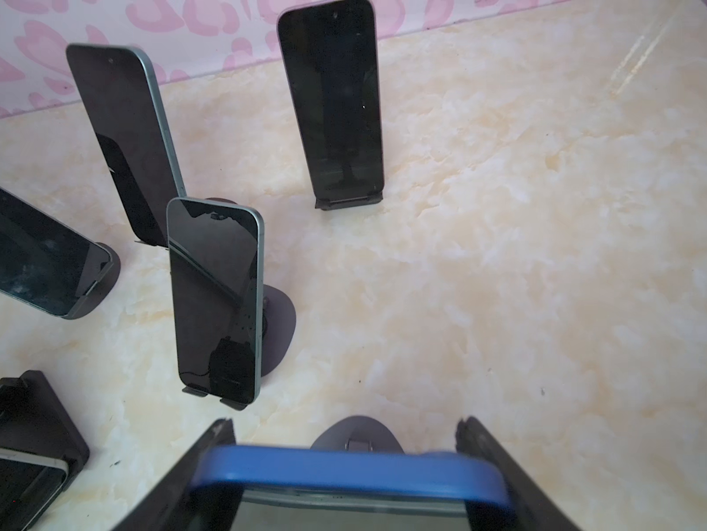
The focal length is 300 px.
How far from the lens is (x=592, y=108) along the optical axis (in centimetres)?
33.7

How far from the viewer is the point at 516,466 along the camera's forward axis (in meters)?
0.075

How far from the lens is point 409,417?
9.36 inches

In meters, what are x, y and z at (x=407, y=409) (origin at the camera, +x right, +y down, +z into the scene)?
(0.043, 0.108, 0.240)

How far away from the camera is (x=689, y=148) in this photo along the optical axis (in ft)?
0.999

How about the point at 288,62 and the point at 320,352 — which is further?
the point at 320,352

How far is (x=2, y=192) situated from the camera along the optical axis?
246 millimetres

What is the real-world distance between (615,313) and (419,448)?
192 millimetres

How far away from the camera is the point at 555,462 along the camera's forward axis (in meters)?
0.218

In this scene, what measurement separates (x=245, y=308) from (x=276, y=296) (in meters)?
0.080

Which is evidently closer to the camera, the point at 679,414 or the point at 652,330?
the point at 679,414

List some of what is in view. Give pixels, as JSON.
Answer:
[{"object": "blue-cased phone", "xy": [343, 469]}]

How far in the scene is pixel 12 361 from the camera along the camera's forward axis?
295mm

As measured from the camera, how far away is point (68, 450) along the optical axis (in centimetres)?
24.2

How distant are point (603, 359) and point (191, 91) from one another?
1.868 feet

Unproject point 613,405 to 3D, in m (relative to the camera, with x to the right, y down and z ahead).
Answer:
(0.193, 0.097, 0.228)

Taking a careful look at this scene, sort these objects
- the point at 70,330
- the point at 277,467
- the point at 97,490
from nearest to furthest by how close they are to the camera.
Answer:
the point at 277,467 < the point at 97,490 < the point at 70,330

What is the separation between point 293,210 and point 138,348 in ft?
0.660
